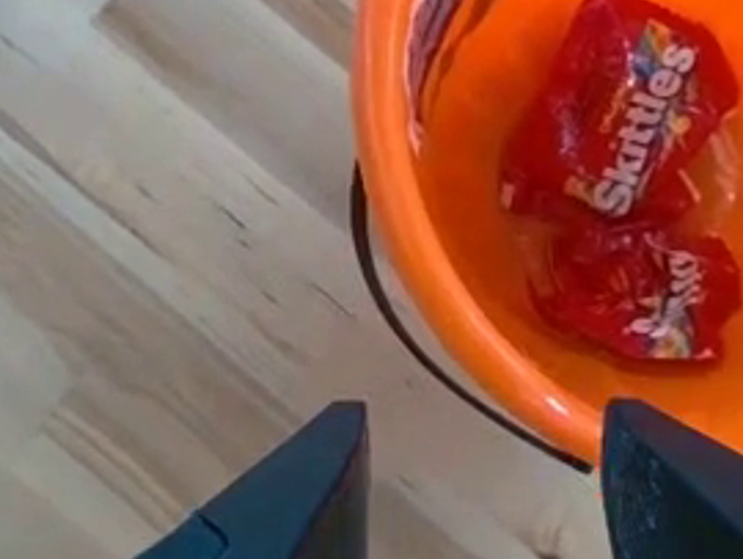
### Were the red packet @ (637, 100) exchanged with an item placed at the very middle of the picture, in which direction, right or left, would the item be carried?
right

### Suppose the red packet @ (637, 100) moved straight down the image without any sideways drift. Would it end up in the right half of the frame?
yes

